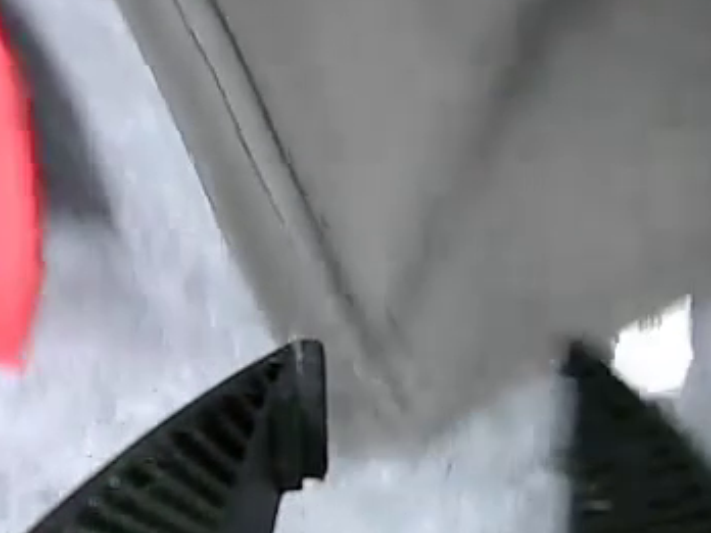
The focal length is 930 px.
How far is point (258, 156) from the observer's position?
20.4 cm

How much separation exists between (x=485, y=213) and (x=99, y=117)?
8.7 cm

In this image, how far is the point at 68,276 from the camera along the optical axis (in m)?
0.214

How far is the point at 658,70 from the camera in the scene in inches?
7.62

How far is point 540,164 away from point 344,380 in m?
0.067

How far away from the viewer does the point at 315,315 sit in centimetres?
21.4

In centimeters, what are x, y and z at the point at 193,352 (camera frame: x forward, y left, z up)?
(21.9, 3.8, -2.0)

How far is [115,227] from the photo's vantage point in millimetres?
210

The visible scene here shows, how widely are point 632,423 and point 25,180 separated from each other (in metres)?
0.133

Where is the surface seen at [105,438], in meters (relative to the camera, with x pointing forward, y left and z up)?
(0.226, 0.060, -0.041)

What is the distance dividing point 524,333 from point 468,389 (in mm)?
18

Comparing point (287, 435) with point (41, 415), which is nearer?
point (287, 435)

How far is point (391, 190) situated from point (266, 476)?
0.328 feet

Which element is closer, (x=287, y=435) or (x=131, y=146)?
(x=287, y=435)

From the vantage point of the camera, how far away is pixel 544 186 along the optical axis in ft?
0.665

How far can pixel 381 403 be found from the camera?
0.219 meters

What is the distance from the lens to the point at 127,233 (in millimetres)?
211

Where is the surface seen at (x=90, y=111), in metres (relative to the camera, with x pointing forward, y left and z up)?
(0.202, 0.058, 0.034)

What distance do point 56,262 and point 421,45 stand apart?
0.096 meters

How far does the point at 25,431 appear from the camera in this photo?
22.6 centimetres
